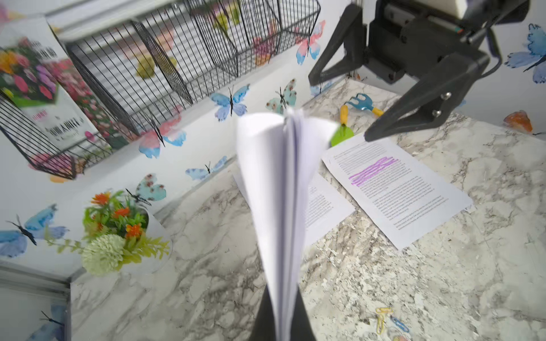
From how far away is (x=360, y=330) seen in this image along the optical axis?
1.088ft

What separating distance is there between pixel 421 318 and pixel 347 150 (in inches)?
15.31

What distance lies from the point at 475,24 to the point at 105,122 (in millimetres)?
458

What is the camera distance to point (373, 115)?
650 millimetres

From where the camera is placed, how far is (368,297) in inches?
14.05

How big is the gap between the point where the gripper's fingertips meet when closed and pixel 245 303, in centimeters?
35.7

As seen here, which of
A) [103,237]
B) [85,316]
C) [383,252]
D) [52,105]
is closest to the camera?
[52,105]

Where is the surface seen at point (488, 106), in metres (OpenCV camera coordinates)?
(0.651, -0.194, 0.583)

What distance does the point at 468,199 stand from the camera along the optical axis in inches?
16.95

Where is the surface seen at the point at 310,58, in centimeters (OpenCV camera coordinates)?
(12.8, -39.6, 70.3)

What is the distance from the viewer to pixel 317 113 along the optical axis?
713 mm

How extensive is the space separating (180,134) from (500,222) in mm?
766

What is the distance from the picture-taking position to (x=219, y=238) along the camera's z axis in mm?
483

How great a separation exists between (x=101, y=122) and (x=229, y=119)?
344mm

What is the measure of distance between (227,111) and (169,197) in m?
0.31

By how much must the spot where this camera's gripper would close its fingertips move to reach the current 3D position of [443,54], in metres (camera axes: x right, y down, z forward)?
(0.129, -0.137, 0.052)

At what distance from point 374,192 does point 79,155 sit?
0.59m

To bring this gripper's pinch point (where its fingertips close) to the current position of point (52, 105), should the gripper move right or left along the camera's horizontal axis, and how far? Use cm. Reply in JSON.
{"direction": "left", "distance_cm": 32.1}

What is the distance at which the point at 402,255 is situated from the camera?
0.39 m

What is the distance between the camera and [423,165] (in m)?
0.50

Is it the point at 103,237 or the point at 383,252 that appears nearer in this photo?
the point at 103,237

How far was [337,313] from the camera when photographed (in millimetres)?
352

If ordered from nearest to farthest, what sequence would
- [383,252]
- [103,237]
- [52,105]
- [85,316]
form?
[52,105] → [103,237] → [383,252] → [85,316]

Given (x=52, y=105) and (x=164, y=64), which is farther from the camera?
(x=164, y=64)

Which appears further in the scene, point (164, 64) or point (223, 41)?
point (223, 41)

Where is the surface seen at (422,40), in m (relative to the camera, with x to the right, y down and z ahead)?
(0.120, -0.102, 0.156)

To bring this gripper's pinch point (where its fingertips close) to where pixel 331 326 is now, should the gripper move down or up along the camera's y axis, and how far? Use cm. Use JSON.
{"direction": "down", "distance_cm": 20.5}
